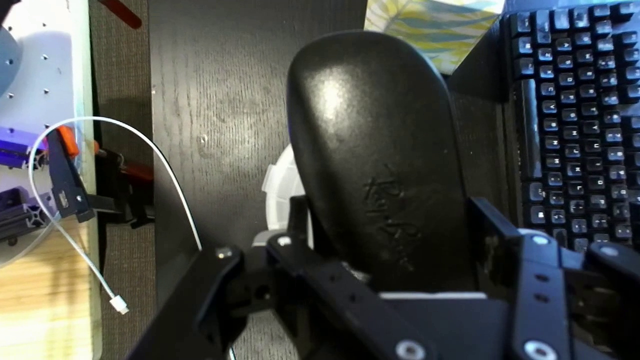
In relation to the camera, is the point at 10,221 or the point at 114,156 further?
the point at 114,156

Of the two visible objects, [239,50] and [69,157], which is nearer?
[69,157]

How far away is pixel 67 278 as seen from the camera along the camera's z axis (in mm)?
394

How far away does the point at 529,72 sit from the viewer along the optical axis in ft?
1.275

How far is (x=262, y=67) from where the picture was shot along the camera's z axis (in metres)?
0.439

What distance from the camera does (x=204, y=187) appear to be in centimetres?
42.7

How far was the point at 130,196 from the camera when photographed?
0.480 metres

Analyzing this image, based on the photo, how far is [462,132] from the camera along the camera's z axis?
0.418 m

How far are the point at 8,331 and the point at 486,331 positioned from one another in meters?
0.498

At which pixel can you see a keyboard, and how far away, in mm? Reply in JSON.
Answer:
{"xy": [574, 125], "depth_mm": 379}

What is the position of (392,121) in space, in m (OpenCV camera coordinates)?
(0.027, -0.023, 0.141)

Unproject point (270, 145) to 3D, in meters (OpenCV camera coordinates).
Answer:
(-0.060, -0.041, 0.429)

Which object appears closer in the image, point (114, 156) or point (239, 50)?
point (239, 50)

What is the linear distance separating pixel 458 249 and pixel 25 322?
46.3 cm

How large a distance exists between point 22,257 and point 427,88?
46.2 cm

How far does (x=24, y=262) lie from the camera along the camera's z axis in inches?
15.66

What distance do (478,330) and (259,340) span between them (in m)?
0.367

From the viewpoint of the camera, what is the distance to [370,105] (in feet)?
0.464
